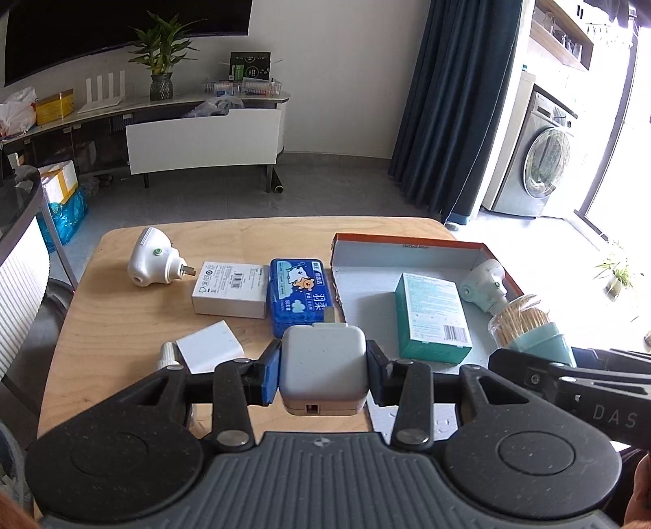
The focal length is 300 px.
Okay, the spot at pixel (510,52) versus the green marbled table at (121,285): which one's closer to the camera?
I can't spot any green marbled table.

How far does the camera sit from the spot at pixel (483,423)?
About 6.1 centimeters.

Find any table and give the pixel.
(134,321)

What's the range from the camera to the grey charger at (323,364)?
About 12.3 centimeters.

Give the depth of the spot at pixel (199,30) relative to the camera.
About 93.7 centimeters.

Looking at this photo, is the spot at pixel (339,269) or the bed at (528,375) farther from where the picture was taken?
This photo doesn't show any bed.

